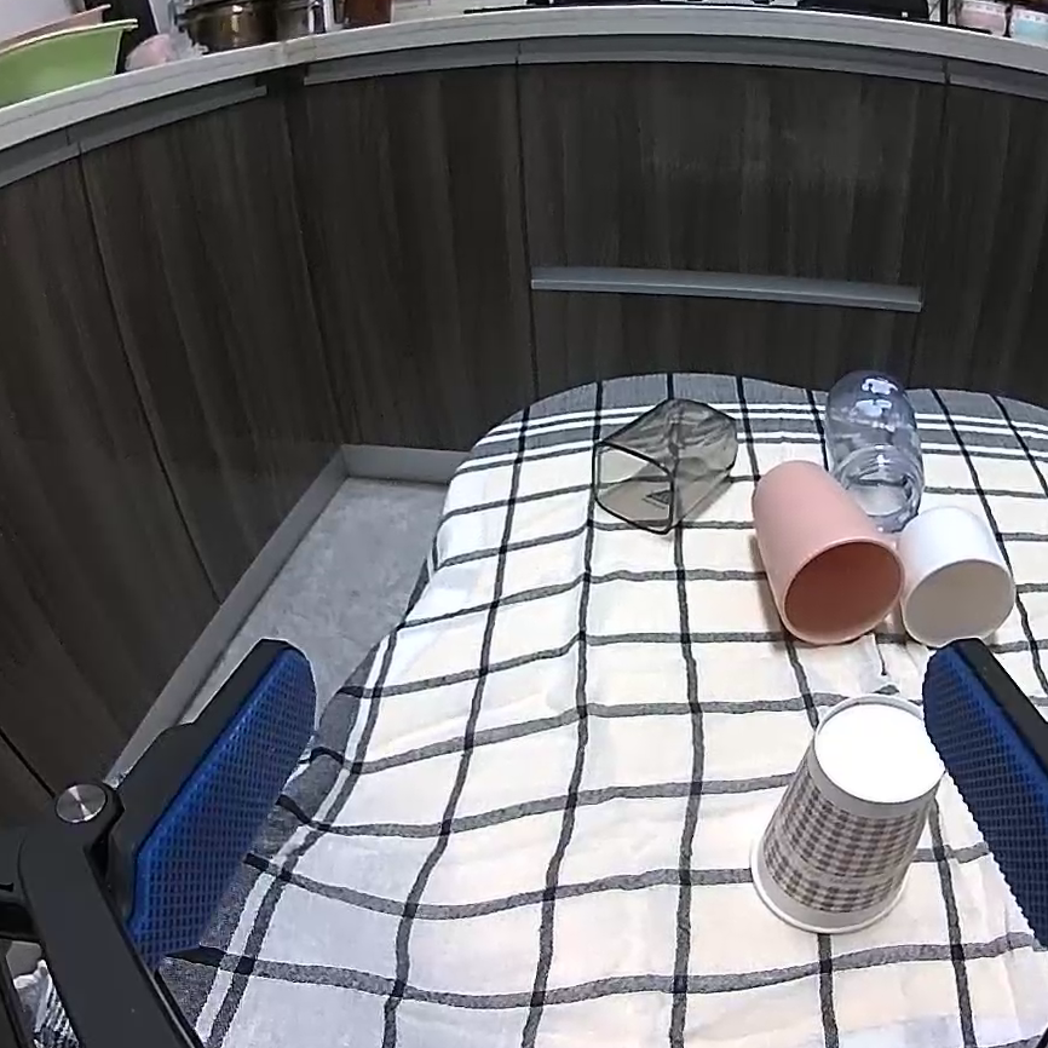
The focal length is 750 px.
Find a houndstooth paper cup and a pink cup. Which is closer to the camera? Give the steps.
Houndstooth paper cup: pixel (839, 840), depth: about 23.8 cm
Pink cup: pixel (811, 588), depth: about 42.4 cm
Compare the depths: 23.8 < 42.4
Closer to the camera: houndstooth paper cup
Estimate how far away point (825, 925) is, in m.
0.26
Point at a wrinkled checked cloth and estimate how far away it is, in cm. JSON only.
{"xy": [495, 949], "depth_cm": 25.3}
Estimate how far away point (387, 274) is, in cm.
113.2
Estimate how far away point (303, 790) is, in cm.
30.9
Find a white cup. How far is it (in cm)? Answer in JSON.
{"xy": [960, 588], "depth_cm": 38.3}
